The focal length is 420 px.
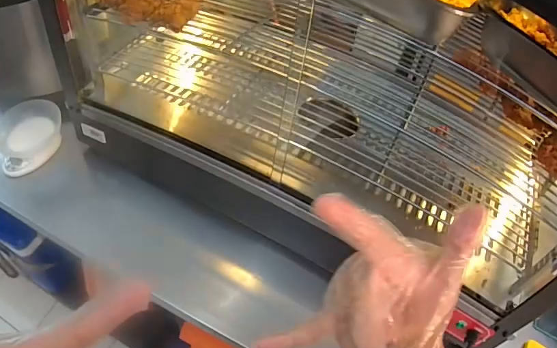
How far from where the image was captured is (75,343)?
208mm

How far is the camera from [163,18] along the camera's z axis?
592 millimetres

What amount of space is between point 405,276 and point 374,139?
0.516 m

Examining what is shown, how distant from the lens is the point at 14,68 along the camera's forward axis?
84.3 centimetres

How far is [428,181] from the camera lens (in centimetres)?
71.3

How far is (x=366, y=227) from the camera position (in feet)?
0.831

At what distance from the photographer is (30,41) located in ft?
2.661

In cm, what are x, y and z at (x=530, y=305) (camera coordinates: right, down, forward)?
(39.7, 17.1, 53.8)

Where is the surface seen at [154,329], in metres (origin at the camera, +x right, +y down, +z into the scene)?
(-0.335, 0.417, 1.040)

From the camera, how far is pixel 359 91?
82.9cm

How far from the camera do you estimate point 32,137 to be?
789mm

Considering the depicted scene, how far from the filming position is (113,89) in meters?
0.905

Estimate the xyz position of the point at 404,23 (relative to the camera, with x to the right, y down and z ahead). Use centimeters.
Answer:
(14.7, -17.7, 44.5)
